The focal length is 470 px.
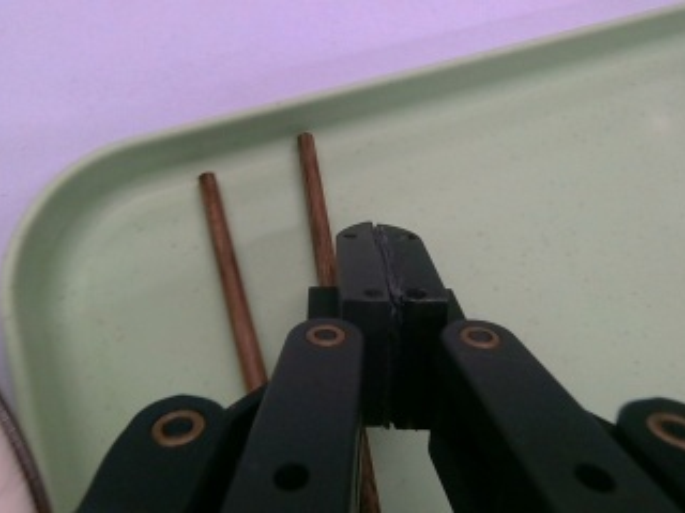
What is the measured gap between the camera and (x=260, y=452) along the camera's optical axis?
50 mm

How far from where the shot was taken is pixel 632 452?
5.4 centimetres

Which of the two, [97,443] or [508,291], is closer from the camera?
[97,443]

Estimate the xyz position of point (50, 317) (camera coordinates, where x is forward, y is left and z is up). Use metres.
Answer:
(0.100, 0.065, -0.013)

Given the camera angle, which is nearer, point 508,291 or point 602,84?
point 508,291

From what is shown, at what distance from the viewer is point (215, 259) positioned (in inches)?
4.46

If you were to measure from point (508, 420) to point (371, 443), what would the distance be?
0.187 ft

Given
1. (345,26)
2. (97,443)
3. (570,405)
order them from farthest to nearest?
(345,26) → (97,443) → (570,405)

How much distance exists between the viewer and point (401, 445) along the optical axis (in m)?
0.106

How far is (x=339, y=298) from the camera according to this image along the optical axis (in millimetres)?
78

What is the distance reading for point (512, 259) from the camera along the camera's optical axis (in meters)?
0.126

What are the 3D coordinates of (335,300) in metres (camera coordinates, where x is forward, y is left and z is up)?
(0.084, 0.001, -0.008)

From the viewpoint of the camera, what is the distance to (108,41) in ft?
0.439

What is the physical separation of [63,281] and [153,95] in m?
0.058

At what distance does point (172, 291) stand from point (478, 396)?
0.251ft

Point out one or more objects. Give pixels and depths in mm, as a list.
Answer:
- green tray (568, 214): 134 mm

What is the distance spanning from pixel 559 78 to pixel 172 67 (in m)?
0.121

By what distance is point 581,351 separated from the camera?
0.394 ft
